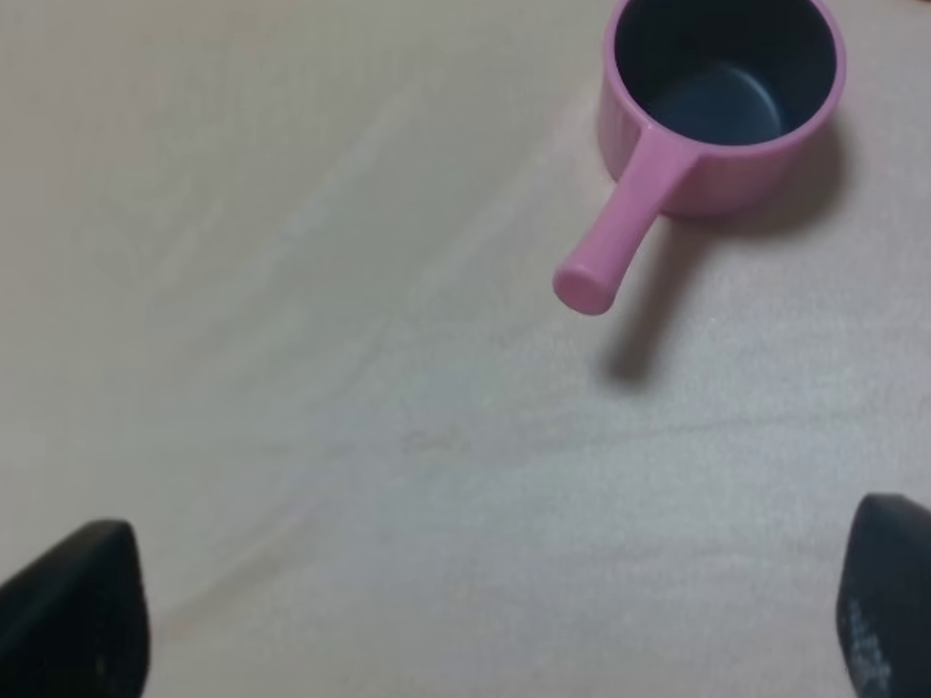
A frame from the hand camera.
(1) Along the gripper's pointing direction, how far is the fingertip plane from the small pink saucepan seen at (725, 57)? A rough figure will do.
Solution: 31 cm
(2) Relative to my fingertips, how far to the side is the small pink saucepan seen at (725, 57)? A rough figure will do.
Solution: right: 11 cm
